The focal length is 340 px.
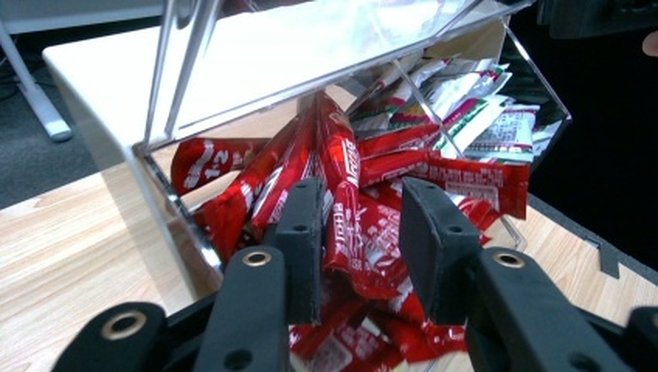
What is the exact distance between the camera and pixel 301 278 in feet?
0.238

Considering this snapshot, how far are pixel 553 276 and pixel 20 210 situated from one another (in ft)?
1.930

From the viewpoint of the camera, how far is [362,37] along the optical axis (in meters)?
0.156

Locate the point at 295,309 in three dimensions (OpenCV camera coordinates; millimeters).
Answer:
(-7, 27, 73)

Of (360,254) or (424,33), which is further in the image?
(424,33)

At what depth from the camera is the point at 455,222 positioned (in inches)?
2.99

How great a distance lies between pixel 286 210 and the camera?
0.082m

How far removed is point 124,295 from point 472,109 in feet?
1.068

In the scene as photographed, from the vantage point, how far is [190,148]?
0.113 metres

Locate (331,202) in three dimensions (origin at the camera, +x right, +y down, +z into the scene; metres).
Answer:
(0.001, 0.005, 0.099)

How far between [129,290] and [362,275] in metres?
0.301

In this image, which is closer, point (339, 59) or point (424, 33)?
point (339, 59)

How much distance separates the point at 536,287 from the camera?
5.9 cm

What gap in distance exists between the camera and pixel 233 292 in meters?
0.058

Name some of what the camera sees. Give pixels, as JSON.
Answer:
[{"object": "red sachet", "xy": [365, 239]}]

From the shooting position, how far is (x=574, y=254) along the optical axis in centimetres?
42.1

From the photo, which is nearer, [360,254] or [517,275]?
[517,275]
